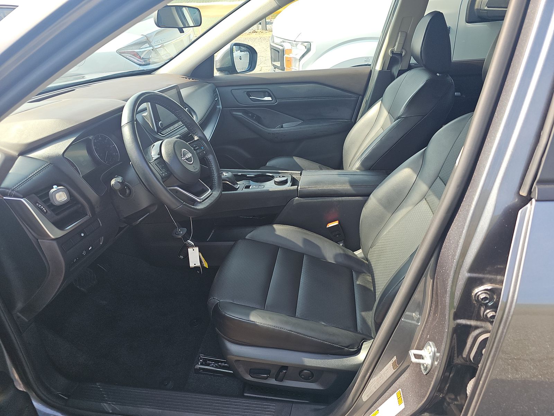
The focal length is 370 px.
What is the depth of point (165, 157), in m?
0.974
